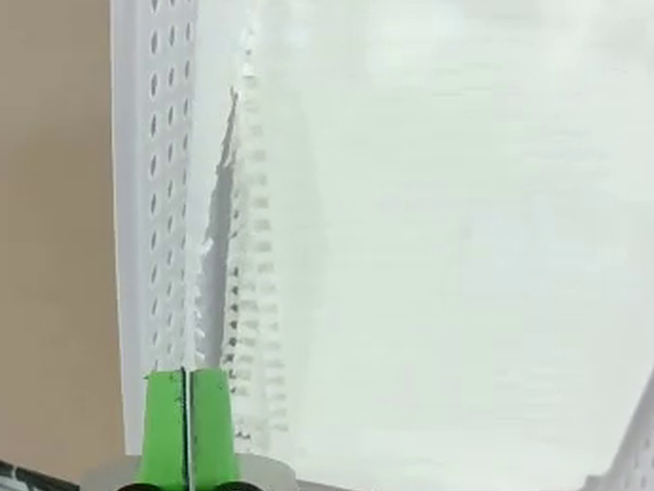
depth of the basket at (139, 127)
In inches, please. Reply in plain English. Answer: The basket at (139, 127) sits 7.1 inches from the camera.
depth of the sheet at (211, 150)
In inches, please. Reply in plain English. Answer: The sheet at (211, 150) sits 9.5 inches from the camera.
depth of the point at (618, 431)
In inches, please. Reply in plain English. Answer: The point at (618, 431) sits 10.9 inches from the camera.
depth of the point at (199, 67)
In inches, please. Reply in plain English. Answer: The point at (199, 67) sits 8.5 inches from the camera.
depth of the point at (287, 279)
In inches, please. Reply in plain English. Answer: The point at (287, 279) sits 10.5 inches from the camera.
depth of the point at (84, 46)
In inches, please. Reply in plain English. Answer: The point at (84, 46) sits 9.6 inches from the camera.
Work out how much farther the point at (632, 266) lies from the camera than the point at (160, 213) does. In inches, please. Reply in plain English. Answer: Taking the point at (160, 213) as the reference, the point at (632, 266) is farther away by 1.6 inches.
I want to know how far the point at (632, 239) is from the camera. In inches, please. Reply in plain English. Answer: From the look of it, the point at (632, 239) is 9.6 inches from the camera.
